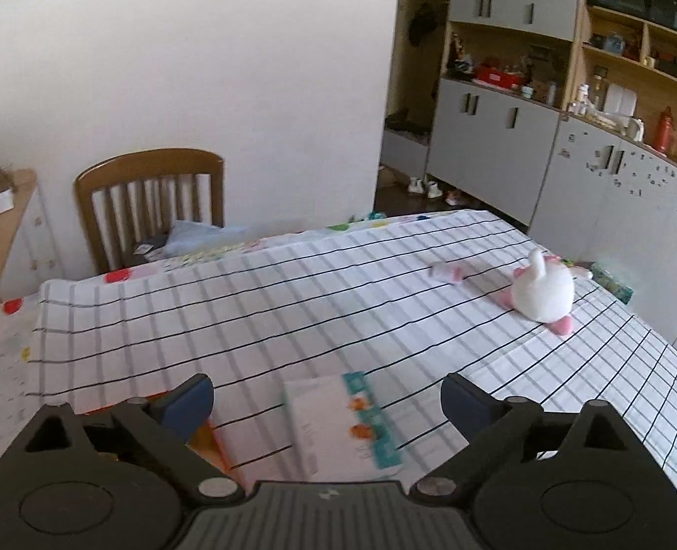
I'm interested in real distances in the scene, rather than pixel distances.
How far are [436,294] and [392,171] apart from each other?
276.8 centimetres

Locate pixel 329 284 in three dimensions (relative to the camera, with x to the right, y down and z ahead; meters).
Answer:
(-0.012, 0.014, 0.526)

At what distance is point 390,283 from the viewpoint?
54.4 cm

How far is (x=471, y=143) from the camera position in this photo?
7.837ft

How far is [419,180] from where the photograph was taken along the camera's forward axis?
286.2 cm

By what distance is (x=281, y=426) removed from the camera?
1.084 ft

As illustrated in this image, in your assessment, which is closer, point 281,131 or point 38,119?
point 38,119

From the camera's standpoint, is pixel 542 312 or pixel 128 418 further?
pixel 542 312

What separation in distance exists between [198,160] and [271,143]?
0.328 m

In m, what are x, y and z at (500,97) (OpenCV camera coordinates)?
(1.067, -1.171, 2.081)

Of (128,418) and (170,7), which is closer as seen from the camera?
(128,418)

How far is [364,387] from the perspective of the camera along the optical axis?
35.7 centimetres

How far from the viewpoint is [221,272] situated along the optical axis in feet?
1.716

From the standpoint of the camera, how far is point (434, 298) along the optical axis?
1.715 feet

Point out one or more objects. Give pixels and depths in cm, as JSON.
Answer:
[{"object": "white plush toy", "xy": [543, 290], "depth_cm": 46.0}, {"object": "wooden chair", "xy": [148, 201], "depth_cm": 101.3}, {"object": "checked tablecloth", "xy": [231, 325], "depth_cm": 43.8}]

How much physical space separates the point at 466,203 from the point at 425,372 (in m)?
2.530

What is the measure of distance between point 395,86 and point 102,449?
3.429m

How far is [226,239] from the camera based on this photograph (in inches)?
40.65
